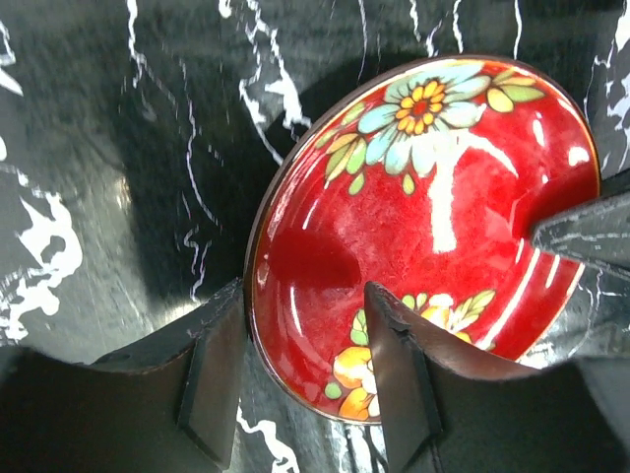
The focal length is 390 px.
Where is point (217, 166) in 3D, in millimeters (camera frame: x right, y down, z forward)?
(-35, -26, 133)

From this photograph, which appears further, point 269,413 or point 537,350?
point 537,350

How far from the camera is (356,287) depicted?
0.160 m

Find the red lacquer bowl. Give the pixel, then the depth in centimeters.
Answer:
(423,227), 16.0 centimeters

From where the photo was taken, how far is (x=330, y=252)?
0.490 feet

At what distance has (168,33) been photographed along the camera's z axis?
0.377 feet

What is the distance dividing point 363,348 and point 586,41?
16.1 cm

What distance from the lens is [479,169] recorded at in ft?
0.516

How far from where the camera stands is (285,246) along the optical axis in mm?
139

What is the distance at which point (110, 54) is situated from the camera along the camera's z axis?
11.3 cm

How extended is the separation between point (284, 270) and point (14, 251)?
89mm

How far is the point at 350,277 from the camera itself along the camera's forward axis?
15.7 cm

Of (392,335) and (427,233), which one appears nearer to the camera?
(392,335)

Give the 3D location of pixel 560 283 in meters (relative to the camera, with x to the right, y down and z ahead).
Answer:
(0.118, 0.021, 0.184)

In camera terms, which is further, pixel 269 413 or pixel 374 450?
pixel 374 450

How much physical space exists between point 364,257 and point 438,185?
4.1 cm

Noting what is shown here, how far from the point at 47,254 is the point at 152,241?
0.108 ft

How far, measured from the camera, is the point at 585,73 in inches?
6.49
